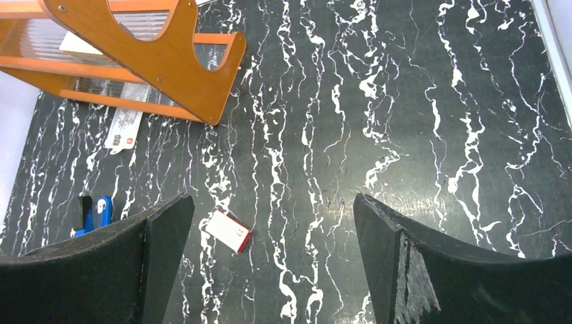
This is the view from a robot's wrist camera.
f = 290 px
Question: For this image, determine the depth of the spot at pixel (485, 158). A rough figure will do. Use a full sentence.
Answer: The spot at pixel (485, 158) has a depth from the camera of 38 cm.

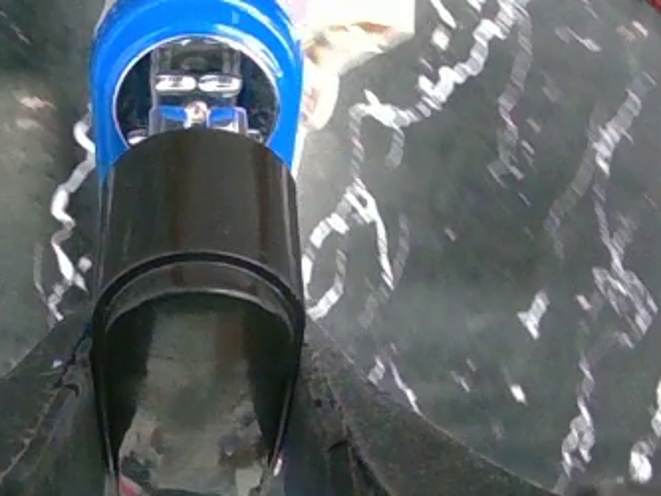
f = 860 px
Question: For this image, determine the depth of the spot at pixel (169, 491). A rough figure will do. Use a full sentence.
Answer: The spot at pixel (169, 491) has a depth from the camera of 13 cm.

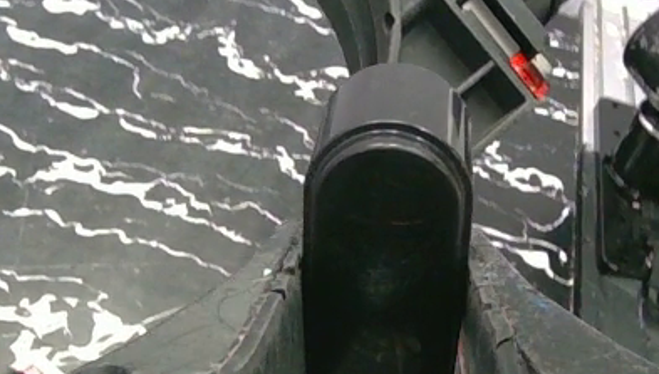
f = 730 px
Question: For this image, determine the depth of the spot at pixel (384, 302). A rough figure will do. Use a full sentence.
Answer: The spot at pixel (384, 302) has a depth from the camera of 12 cm.

